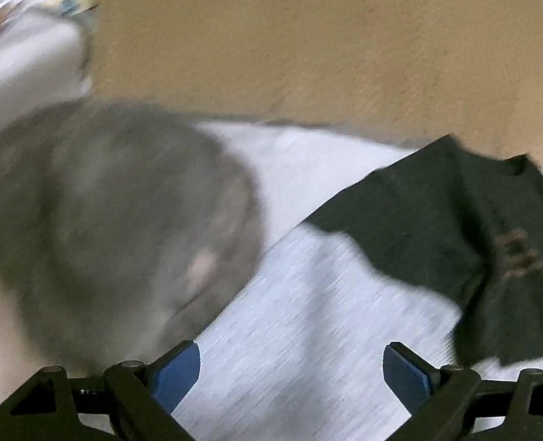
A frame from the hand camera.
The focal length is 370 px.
### Report the depth value at the grey cat at pixel x=112, y=236.
about 21.0 centimetres

### What's the front-to-back distance from the point at x=289, y=440 to the point at x=429, y=303, relative to the camera?
about 10.9 centimetres

### Is the point at x=180, y=217 further away from the camera than the point at x=411, y=35? Answer yes or no.
no

### What's the camera's distance to the point at x=0, y=174?
about 20.0 centimetres

### Where along the depth axis is the point at x=60, y=175, counting from the camera?
about 20.8 centimetres

### I'd like the distance from the camera to the point at x=378, y=333.
about 30.3 centimetres

